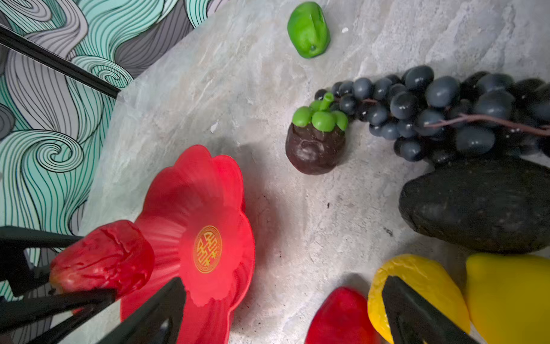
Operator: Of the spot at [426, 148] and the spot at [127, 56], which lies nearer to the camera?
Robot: Looks like the spot at [426, 148].
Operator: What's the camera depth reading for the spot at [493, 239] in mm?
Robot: I'd estimate 105 mm.
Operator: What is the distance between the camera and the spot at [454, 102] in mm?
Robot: Its depth is about 128 mm.
